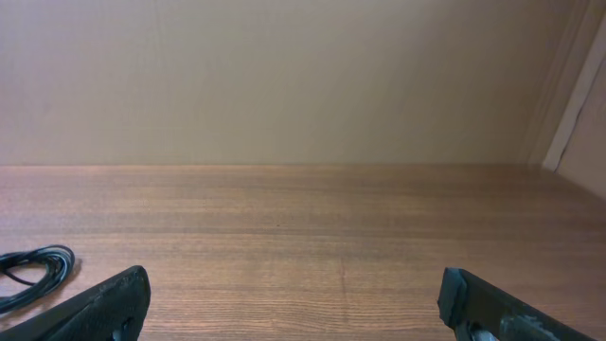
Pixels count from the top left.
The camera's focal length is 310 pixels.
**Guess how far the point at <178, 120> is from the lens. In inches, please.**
Depth: 23.1 in.

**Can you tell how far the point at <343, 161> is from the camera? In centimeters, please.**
That's 63.1 cm.

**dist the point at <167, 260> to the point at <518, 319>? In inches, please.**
Just about 14.9 in.

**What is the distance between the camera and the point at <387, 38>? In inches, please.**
Depth: 21.0 in.

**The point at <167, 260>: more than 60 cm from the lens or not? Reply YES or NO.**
NO

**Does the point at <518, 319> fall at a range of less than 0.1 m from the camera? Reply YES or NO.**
YES

